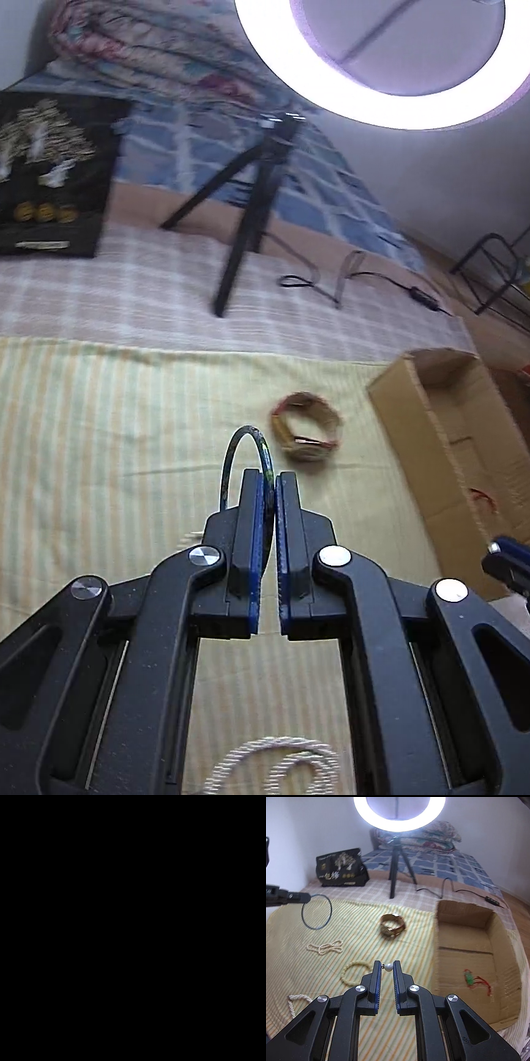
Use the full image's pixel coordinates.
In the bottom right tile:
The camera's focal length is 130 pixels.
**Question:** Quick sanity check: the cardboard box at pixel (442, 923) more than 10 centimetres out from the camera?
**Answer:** yep

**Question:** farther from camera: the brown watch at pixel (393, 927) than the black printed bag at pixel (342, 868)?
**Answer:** nope

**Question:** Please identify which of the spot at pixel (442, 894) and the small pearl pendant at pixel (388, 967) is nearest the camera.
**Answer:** the small pearl pendant at pixel (388, 967)

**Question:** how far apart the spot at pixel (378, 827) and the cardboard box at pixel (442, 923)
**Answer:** around 33.2 centimetres

